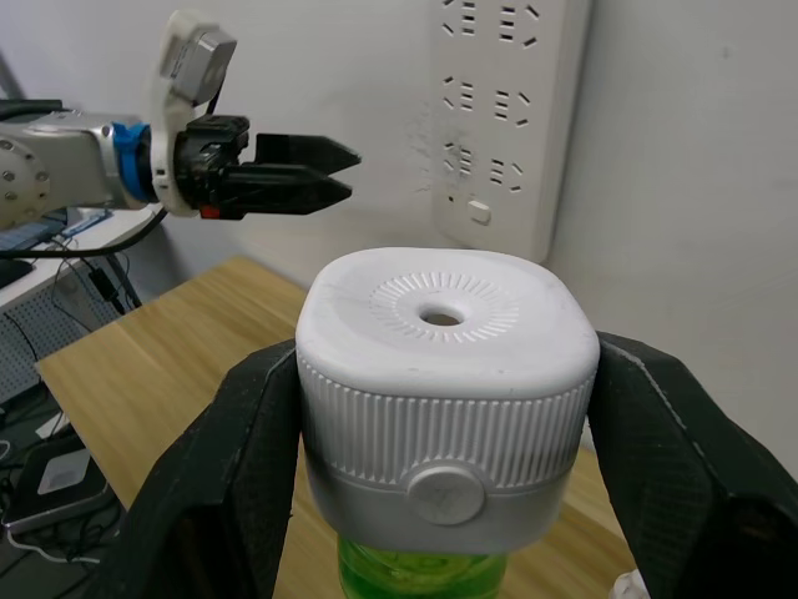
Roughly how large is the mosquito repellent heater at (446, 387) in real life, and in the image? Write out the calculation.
Real span ≈ 6.8 cm
Edges: (442, 553), (450, 250)
Apparent span = sqrt((450 - 442)^2 + (553 - 250)^2) = 303 px
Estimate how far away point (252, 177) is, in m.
0.30
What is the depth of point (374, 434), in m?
0.08
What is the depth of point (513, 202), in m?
0.31
